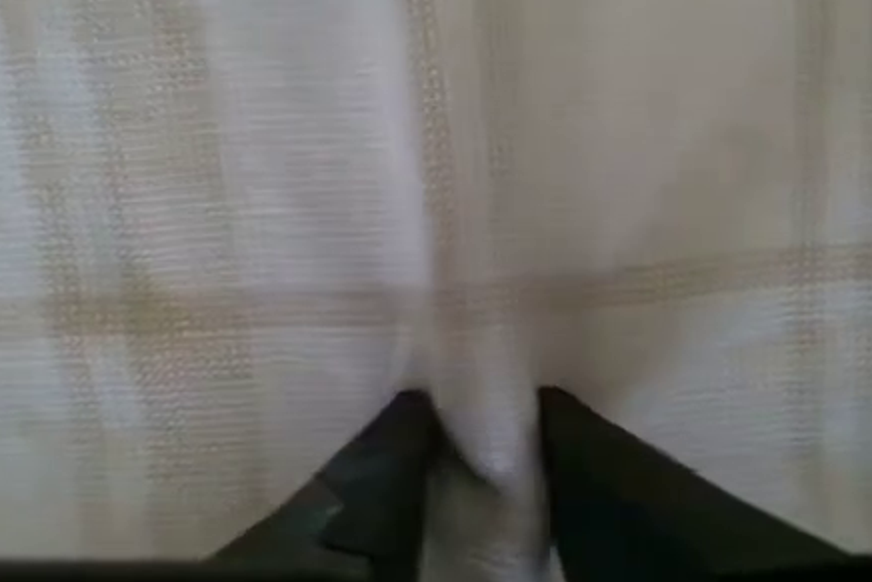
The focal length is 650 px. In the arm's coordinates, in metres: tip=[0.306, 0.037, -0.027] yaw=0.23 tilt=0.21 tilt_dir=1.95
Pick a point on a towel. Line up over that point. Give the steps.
Towel: pixel (481, 459)
Where the gripper would land: (480, 430)
Gap right in the image ≈ 0.000 m
Gap up in the image ≈ -0.001 m
Image right, in the arm's axes = (cos(yaw), sin(yaw)) = (cos(0.23), sin(0.23)) = (0.974, 0.228)
Image up, in the arm's axes = (-sin(yaw), cos(yaw)) = (-0.228, 0.974)
Move = gap right × image right + gap up × image up = 0.000 × (0.974, 0.228) + (-0.001) × (-0.228, 0.974) = (0.000, -0.001) m
New position = tip + move = (0.306, 0.037) + (0.000, -0.001) = (0.306, 0.036) m
Length of the move = √(0.000² + (-0.001)²) = 0.001 m
Lined up before the move (within 0.02 m)? 0.001 < 0.02, so yes
